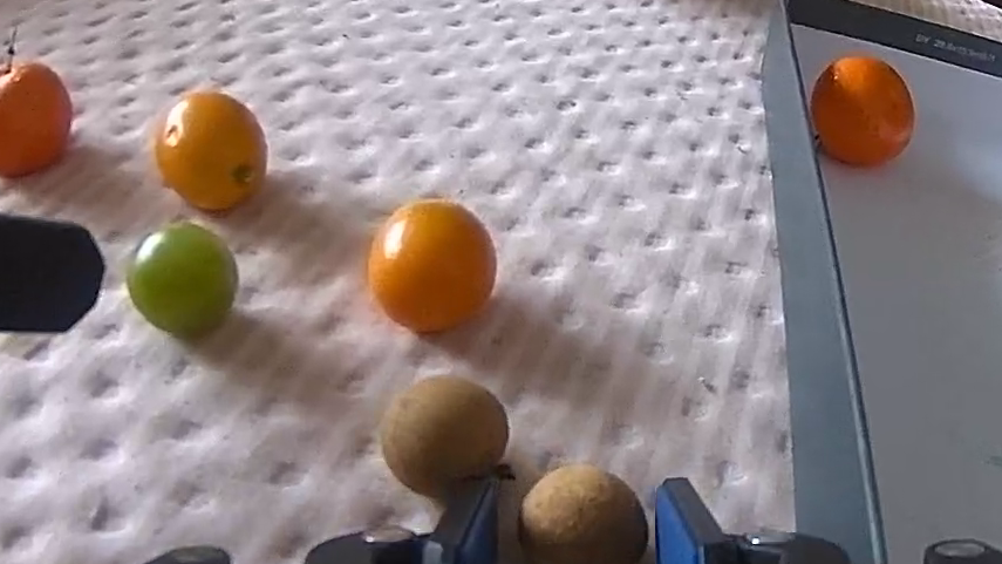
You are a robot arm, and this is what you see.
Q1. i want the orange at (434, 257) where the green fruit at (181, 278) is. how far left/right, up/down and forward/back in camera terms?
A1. left: 0.058 m, down: 0.005 m and back: 0.014 m

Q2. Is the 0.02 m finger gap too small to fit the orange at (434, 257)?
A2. yes

